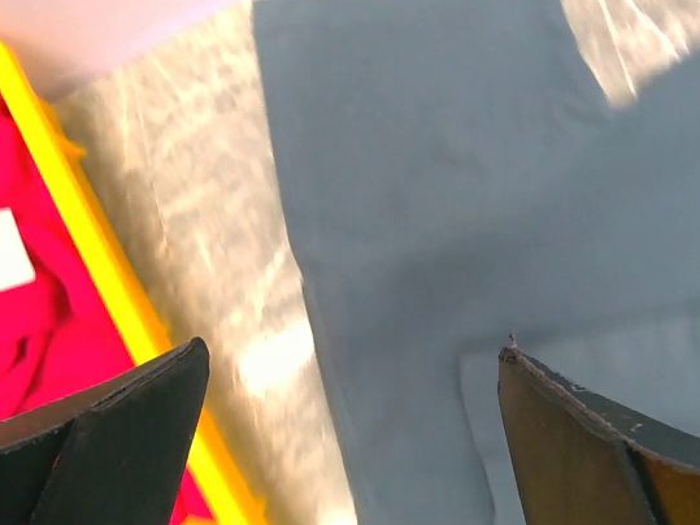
**How far in the gripper's pointing direction does the cloth at pixel (39, 342) lie beyond the fingertips?
1: 0.082 m
2: 0.311 m
3: 0.199 m
4: 0.128 m**
1

**In this wrist-cam shot, is the cloth at pixel (39, 342) on the left or the right side of the fingers?
1: right
2: left**
2

